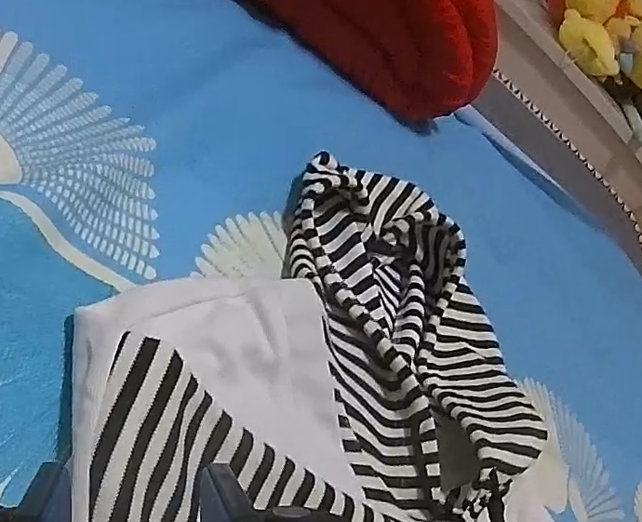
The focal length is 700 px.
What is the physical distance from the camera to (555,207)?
1094 mm

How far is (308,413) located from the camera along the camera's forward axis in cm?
42.3

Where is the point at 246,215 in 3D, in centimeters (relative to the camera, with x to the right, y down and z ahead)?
(-5.4, -3.3, 50.2)

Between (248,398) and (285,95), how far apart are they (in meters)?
0.362

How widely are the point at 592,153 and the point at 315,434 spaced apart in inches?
49.42

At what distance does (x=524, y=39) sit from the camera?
1277 millimetres

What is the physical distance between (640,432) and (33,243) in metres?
0.821

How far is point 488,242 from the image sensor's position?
798 millimetres

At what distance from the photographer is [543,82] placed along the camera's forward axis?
1.338 metres

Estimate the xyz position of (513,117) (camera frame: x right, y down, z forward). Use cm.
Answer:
(35.3, -25.5, 119.2)

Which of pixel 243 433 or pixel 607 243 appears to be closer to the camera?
pixel 243 433

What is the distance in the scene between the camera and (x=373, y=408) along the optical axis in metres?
0.475

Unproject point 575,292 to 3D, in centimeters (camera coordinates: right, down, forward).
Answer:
(36.5, 3.8, 93.4)

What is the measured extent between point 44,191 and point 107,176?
5.3 cm

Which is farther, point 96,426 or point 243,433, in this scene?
point 243,433

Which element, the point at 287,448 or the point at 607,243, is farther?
the point at 607,243

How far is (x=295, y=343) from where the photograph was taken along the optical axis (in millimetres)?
439

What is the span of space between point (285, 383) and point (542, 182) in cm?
81.1

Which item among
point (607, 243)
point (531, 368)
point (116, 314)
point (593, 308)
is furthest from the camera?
point (607, 243)

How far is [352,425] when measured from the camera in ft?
1.468

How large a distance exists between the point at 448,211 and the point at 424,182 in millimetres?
41

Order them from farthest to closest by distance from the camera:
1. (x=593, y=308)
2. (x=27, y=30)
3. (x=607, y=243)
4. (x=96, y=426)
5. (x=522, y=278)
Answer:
1. (x=607, y=243)
2. (x=593, y=308)
3. (x=522, y=278)
4. (x=27, y=30)
5. (x=96, y=426)

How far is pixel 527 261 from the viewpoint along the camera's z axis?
0.860m
